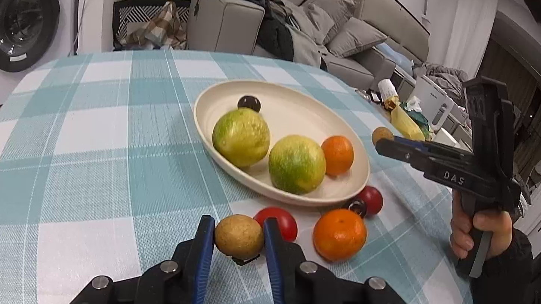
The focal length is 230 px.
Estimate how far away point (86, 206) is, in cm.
14.0
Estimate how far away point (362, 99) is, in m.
0.471
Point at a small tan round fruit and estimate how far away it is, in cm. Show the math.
Location: (237, 235)
Endpoints: (233, 256), (245, 215)
Size in the image = √((245 - 233)² + (256 - 215)²) = 43 px
Actual size ≈ 2.2 cm
Distance = focal length × actual size / size in the image = 230 × 2.2 / 43 = 11.8 cm
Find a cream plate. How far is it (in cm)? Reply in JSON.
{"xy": [287, 111], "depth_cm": 30.0}
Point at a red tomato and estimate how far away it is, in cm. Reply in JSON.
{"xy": [370, 195], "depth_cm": 18.7}
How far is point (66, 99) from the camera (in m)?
0.217
